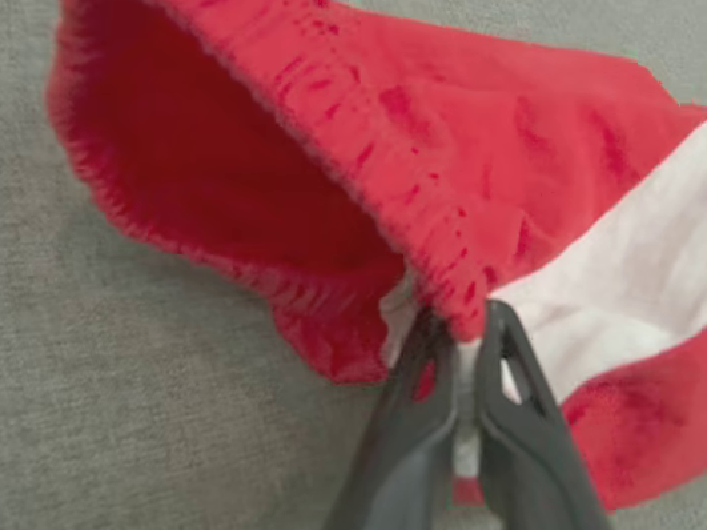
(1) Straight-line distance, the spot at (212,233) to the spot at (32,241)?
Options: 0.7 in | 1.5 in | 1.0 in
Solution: 1.5 in
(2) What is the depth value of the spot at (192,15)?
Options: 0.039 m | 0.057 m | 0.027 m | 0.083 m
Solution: 0.083 m
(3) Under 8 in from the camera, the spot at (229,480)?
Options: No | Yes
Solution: Yes
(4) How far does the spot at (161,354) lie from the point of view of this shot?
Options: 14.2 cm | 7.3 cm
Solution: 14.2 cm
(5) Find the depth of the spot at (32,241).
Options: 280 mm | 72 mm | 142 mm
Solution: 142 mm
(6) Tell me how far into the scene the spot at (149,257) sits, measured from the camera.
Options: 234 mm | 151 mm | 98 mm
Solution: 151 mm
